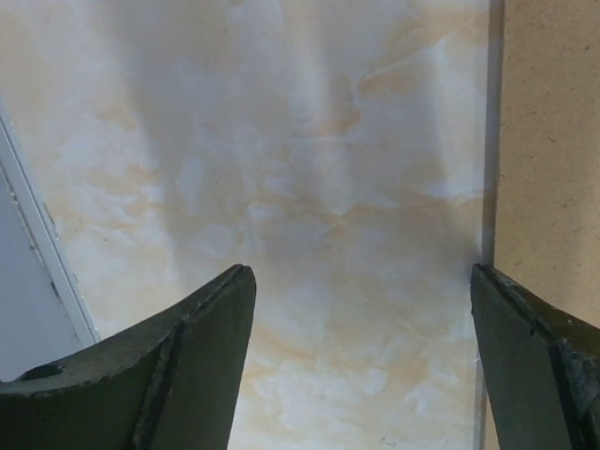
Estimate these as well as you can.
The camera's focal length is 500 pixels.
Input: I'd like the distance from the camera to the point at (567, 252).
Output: Roughly 13.6 centimeters from the viewpoint.
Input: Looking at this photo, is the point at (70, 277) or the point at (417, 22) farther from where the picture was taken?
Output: Probably the point at (70, 277).
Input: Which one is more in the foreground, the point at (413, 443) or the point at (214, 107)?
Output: Looks like the point at (214, 107).
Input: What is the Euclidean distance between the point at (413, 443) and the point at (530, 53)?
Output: It comes to 14.0 centimeters.
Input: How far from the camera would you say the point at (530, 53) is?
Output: 11.7 centimeters, roughly.
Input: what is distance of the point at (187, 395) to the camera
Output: I'd estimate 9.9 centimeters.
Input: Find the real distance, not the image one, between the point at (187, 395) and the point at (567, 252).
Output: Roughly 10.8 centimeters.
